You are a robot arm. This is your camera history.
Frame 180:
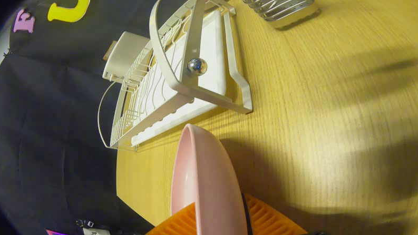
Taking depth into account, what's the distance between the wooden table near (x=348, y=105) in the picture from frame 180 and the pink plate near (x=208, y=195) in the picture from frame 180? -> 12.0 centimeters
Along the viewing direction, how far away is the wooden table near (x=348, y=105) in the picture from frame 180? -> 9.8 centimeters
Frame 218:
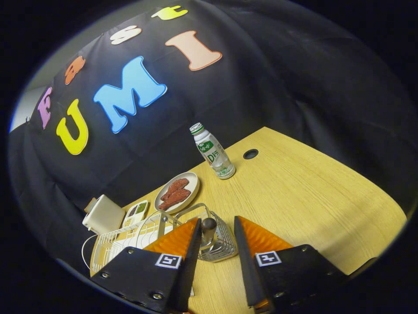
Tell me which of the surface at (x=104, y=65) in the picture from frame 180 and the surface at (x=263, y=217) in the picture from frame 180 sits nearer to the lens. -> the surface at (x=263, y=217) in the picture from frame 180
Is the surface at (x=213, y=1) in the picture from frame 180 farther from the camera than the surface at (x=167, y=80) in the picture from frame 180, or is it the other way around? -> the surface at (x=213, y=1) in the picture from frame 180
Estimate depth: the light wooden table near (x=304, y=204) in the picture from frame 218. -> 20.1 centimeters
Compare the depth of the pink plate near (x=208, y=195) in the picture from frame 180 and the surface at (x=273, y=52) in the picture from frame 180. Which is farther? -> the surface at (x=273, y=52) in the picture from frame 180
